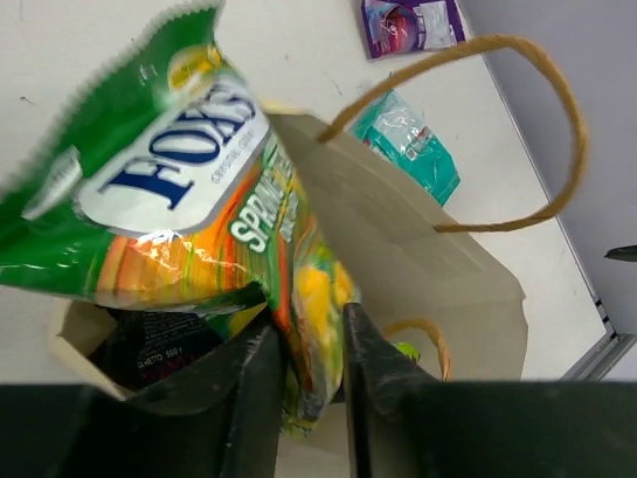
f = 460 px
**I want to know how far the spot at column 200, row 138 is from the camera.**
The depth is 132 millimetres.

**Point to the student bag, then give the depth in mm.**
I can't find the student bag in this picture.

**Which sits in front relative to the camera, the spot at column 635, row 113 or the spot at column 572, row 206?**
The spot at column 635, row 113, by the look of it.

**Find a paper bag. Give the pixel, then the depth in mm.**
column 416, row 262, 274 millimetres

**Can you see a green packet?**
Yes

